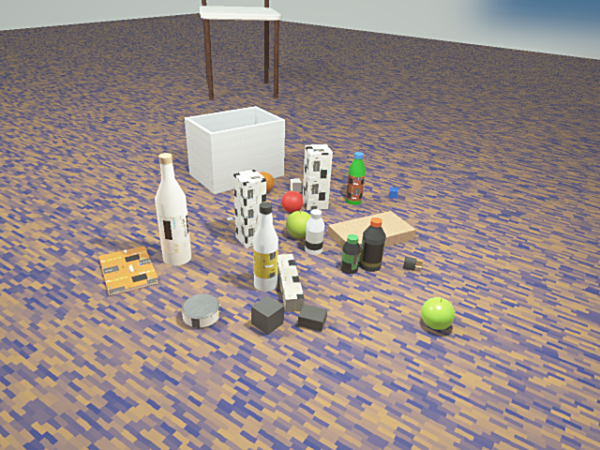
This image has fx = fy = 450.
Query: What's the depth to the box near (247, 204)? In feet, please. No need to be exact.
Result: 4
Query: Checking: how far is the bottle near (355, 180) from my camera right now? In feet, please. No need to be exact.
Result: 5
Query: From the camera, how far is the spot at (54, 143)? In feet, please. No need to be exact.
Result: 6
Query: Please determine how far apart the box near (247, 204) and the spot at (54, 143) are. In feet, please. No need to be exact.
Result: 4
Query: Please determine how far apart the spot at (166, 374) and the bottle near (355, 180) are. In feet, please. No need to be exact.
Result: 3
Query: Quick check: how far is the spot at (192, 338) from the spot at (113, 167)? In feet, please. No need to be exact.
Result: 3
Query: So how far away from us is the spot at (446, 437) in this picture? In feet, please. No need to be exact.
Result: 3
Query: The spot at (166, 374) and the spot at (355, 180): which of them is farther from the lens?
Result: spot at (355, 180)
